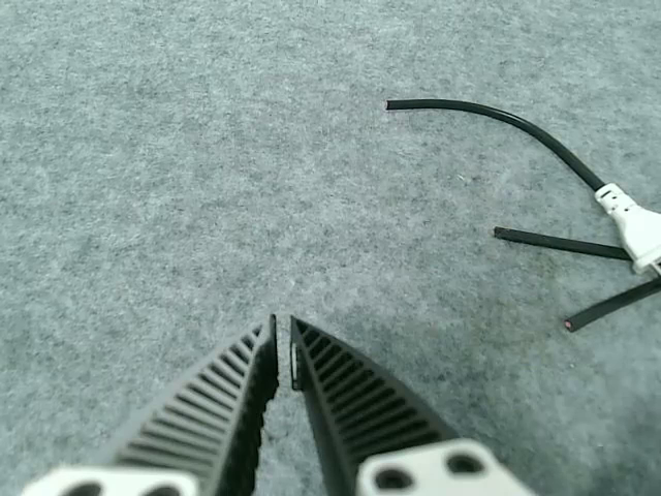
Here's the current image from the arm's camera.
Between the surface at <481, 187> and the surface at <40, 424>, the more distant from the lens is the surface at <481, 187>.
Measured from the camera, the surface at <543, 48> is 218 mm away.
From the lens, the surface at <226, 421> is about 87 mm away.
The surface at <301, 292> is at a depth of 180 mm.
